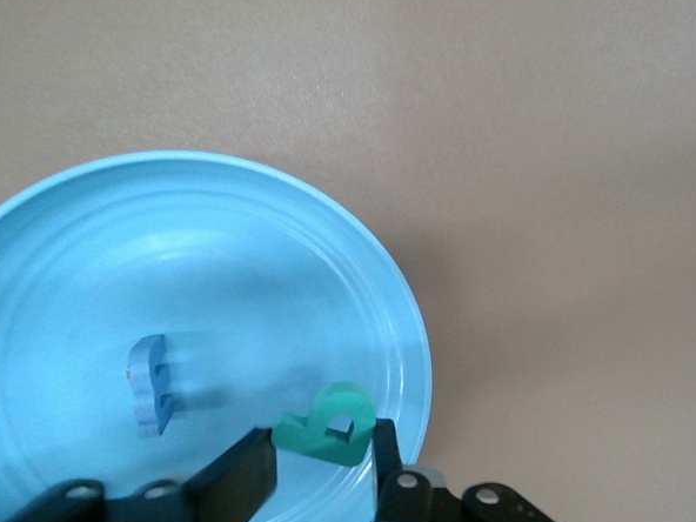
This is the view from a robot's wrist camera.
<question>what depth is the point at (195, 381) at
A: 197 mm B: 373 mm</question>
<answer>A</answer>
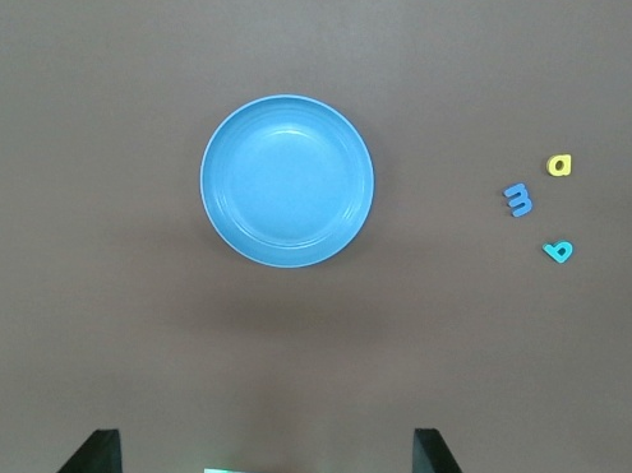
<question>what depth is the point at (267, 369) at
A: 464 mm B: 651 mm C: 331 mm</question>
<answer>B</answer>
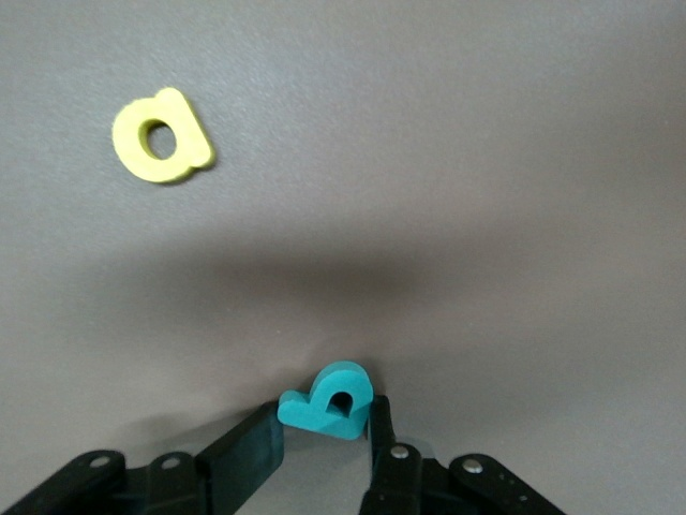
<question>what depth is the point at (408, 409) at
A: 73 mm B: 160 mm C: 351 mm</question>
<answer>B</answer>
